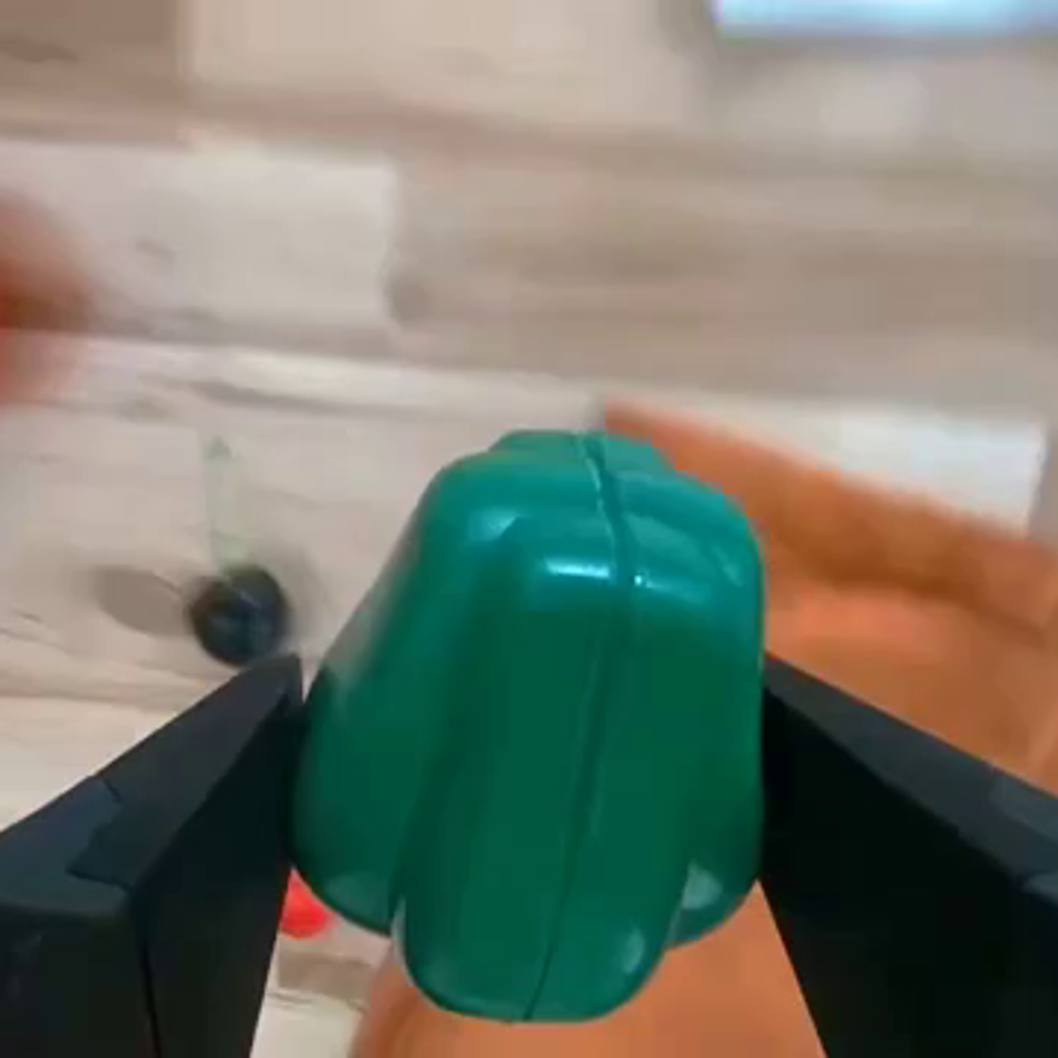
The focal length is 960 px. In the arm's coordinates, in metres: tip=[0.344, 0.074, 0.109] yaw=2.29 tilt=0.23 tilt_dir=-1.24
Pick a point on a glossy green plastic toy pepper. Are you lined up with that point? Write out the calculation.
Glossy green plastic toy pepper: at (536, 721)
Going straight down, the gripper lands at: (528, 691)
Gap right in the image ≈ 0.004 m
Gap up in the image ≈ 0.010 m (measured parallel to the ground, though from here the point appears below the landing spot)
Image right, in the arm's axes = (cos(yaw), sin(yaw)) = (cos(2.29), sin(2.29)) = (-0.659, 0.752)
Image up, in the arm's axes = (-sin(yaw), cos(yaw)) = (-0.752, -0.659)
Move = gap right · image right + gap up · image up = 0.004 · (-0.659, 0.752) + 0.010 · (-0.752, -0.659) = (-0.010, -0.004) m
New position = tip + move = (0.344, 0.074) + (-0.010, -0.004) = (0.334, 0.070) m
Distance to move = √((-0.010)² + (-0.004)²) = 0.011 m
Lined up (within 0.02 m)? 0.011 < 0.02, so yes
